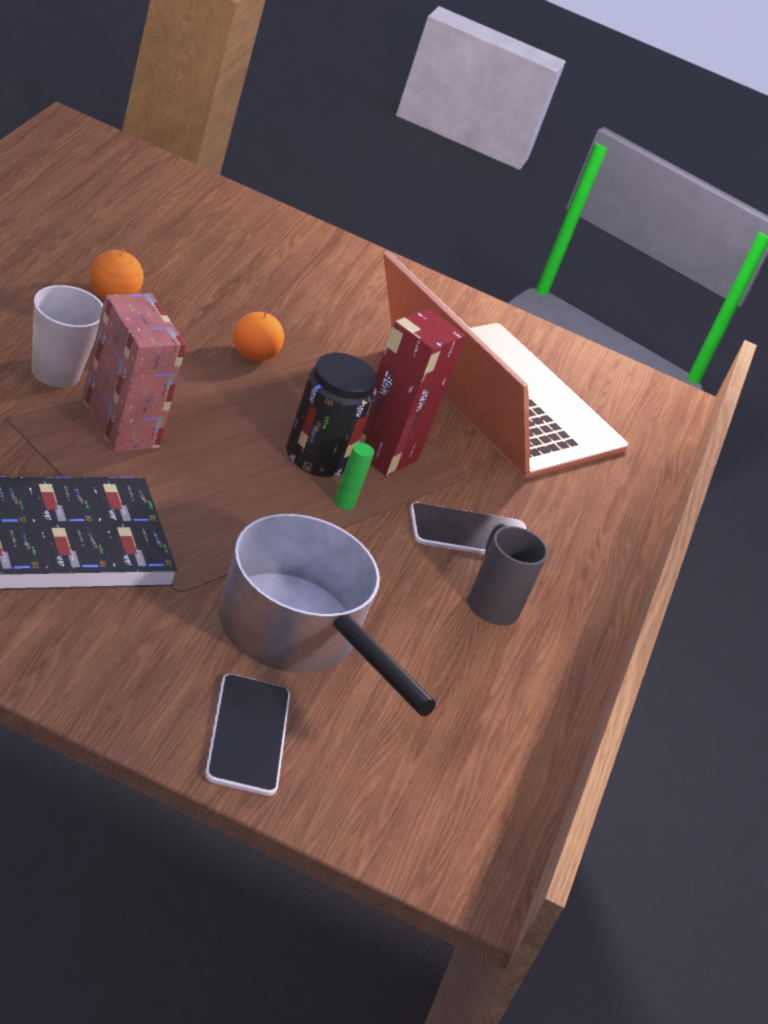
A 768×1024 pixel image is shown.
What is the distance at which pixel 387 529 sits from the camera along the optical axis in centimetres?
219.6

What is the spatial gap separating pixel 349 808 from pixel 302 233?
117.7 cm

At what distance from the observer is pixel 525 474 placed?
7.754 feet

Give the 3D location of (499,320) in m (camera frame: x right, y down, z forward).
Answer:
(0.181, -0.300, 2.681)

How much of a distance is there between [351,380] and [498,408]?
0.822ft

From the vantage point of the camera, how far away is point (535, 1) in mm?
6306

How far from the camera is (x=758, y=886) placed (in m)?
3.164

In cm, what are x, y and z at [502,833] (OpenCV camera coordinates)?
(12.8, 34.8, 184.9)

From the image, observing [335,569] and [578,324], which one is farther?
[578,324]

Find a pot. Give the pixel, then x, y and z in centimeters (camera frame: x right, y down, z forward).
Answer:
[311,583], at (-8.8, 8.6, 206.6)

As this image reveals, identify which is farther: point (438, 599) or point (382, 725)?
point (438, 599)

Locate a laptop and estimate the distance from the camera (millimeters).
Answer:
(506,392), 2266 millimeters

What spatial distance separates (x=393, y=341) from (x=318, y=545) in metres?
0.314

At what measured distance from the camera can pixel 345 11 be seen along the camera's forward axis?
572.4 centimetres

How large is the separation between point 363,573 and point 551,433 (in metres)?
0.552

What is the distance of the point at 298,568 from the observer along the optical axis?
2059 millimetres

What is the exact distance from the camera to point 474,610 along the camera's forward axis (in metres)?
2.117

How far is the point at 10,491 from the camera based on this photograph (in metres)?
2.001
